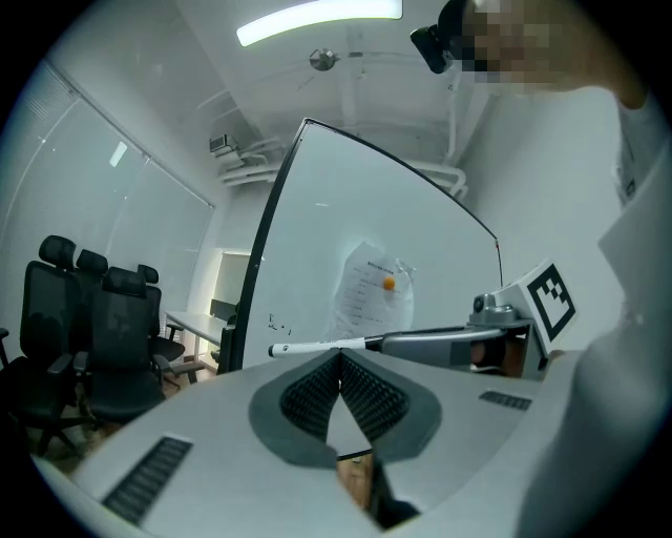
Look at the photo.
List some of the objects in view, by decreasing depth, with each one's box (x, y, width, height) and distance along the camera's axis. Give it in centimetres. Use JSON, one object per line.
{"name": "white table", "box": [166, 311, 63, 58], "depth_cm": 139.8}
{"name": "whiteboard", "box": [234, 120, 268, 248], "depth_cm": 34.7}
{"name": "white paper sheet", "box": [326, 242, 88, 97], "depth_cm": 32.6}

